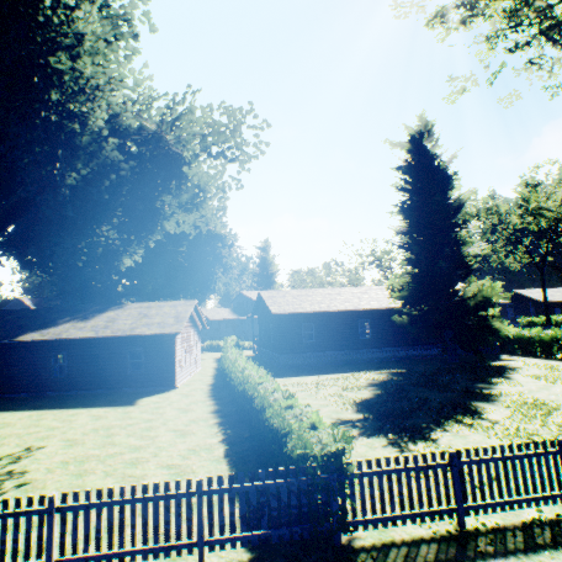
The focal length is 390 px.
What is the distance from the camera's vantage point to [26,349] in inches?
992

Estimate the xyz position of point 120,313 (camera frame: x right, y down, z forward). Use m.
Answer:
(-11.82, 2.29, 28.30)

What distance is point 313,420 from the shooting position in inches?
378

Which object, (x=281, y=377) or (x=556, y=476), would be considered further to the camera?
(x=281, y=377)

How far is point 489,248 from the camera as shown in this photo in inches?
2389

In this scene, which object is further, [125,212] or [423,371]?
[423,371]

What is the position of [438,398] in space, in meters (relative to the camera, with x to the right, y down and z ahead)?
(7.34, 5.44, 20.05)

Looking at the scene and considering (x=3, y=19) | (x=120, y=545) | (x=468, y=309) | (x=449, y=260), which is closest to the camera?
(x=120, y=545)

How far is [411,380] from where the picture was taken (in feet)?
83.6

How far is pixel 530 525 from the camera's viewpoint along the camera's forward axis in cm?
848

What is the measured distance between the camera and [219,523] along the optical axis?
7.55 m

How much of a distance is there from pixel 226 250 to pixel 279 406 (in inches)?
1463

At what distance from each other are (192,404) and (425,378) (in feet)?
46.8

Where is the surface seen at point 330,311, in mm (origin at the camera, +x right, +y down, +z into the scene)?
(3980, 2321, 33480)

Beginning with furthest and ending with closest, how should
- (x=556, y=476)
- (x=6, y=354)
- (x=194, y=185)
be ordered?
1. (x=6, y=354)
2. (x=194, y=185)
3. (x=556, y=476)

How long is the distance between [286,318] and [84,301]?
24727 millimetres

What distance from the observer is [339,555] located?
763cm

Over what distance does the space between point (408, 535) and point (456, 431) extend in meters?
7.37

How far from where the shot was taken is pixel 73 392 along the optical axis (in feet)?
82.1

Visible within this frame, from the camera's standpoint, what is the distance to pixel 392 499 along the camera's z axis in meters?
8.29

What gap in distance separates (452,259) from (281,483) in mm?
28777

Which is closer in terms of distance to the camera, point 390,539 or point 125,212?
point 390,539

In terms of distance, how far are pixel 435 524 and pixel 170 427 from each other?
1102 centimetres
